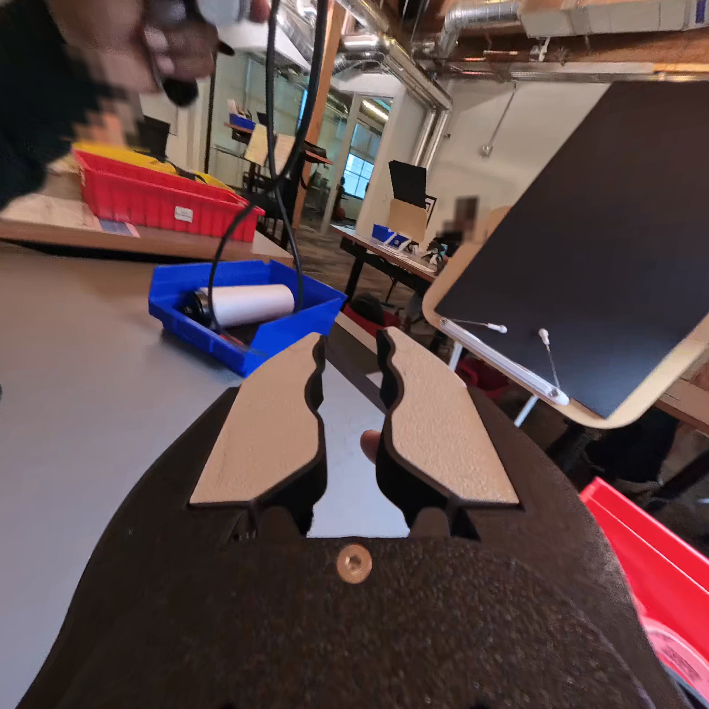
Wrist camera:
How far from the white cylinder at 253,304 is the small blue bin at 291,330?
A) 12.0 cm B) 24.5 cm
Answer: A
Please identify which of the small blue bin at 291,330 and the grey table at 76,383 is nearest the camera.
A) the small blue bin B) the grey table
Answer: B
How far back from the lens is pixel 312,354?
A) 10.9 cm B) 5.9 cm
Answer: A
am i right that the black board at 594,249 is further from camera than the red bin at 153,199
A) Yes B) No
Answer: B
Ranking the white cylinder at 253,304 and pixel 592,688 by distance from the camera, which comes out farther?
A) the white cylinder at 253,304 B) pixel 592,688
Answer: A
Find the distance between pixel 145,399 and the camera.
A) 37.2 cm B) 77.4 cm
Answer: A
